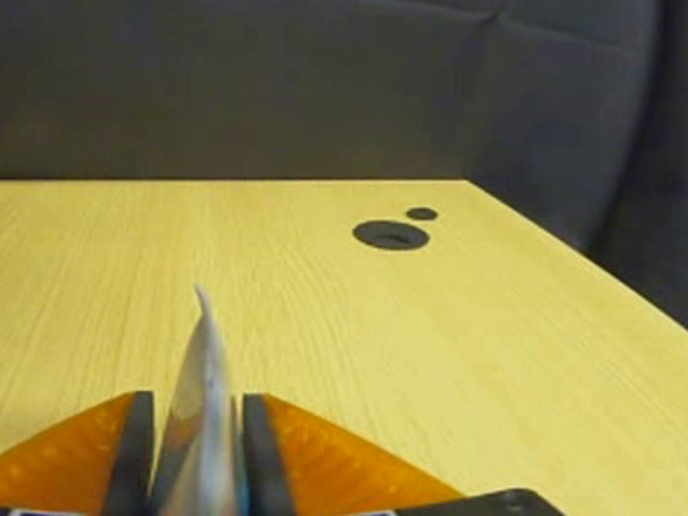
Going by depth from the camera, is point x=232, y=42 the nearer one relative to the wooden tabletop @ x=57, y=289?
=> No
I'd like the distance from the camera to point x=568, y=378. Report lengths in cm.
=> 26.3 cm
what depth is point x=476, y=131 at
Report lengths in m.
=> 0.537 m
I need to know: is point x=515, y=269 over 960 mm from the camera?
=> No
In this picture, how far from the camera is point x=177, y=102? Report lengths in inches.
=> 16.1 in
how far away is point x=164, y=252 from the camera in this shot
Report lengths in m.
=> 0.330 m
